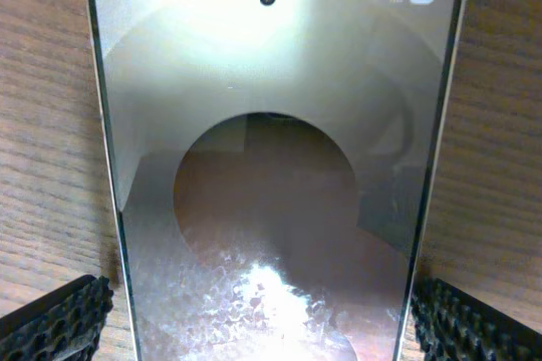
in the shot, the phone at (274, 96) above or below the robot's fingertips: Above.
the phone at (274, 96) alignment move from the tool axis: Right 0.4 cm / up 5.6 cm.
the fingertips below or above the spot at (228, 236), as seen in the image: Below.
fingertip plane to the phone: 0.8 cm.
